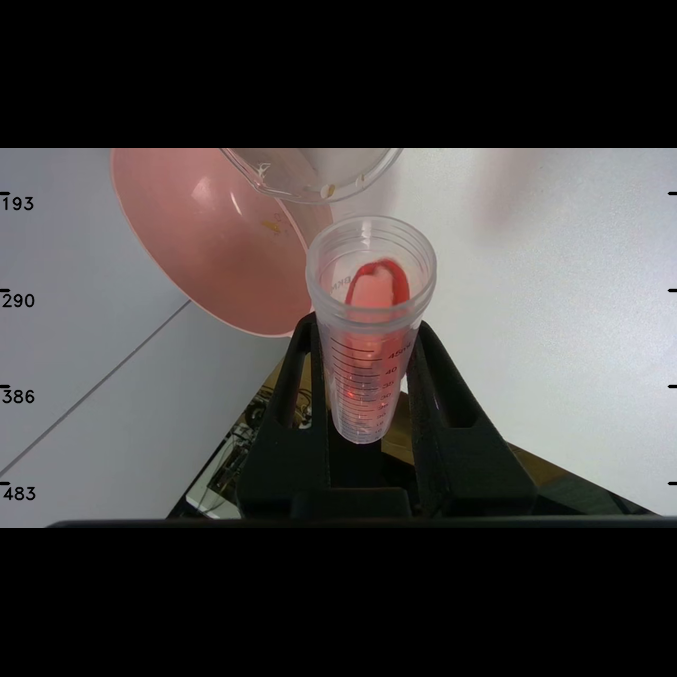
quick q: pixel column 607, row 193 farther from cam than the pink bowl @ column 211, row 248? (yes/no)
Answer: no
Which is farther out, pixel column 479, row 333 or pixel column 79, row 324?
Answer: pixel column 79, row 324
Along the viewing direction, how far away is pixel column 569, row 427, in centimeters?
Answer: 29.0
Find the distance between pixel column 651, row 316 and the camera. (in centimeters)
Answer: 19.4
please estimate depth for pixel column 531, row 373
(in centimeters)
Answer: 26.5
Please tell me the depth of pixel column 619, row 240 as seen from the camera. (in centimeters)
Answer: 17.4
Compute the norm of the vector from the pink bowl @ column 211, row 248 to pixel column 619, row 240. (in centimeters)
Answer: 26.7
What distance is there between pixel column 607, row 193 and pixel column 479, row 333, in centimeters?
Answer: 12.0
